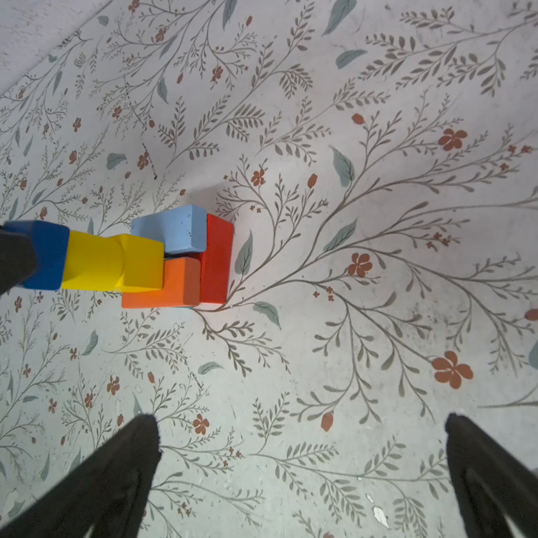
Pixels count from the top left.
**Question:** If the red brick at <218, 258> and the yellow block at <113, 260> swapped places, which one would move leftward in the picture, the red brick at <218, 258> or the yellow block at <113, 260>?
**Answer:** the red brick

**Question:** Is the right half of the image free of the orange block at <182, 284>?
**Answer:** yes

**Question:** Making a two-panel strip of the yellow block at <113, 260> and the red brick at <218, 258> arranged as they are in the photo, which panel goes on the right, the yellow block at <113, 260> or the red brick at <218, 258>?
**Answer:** the red brick

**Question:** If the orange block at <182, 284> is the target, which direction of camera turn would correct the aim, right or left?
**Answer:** left

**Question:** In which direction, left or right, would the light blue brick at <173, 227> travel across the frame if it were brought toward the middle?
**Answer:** right

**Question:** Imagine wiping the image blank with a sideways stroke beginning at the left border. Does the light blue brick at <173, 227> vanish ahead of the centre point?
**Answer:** yes

